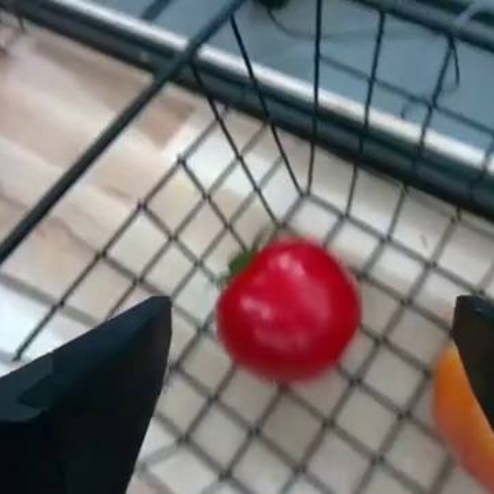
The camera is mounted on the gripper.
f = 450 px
What's the horizontal offset of the red tomato at (288, 303) from the tool tip in this view (centimeters)?
Left 0.8cm.
please estimate depth for the red tomato at (288, 303)
a: 31.5cm b: 18.2cm
b
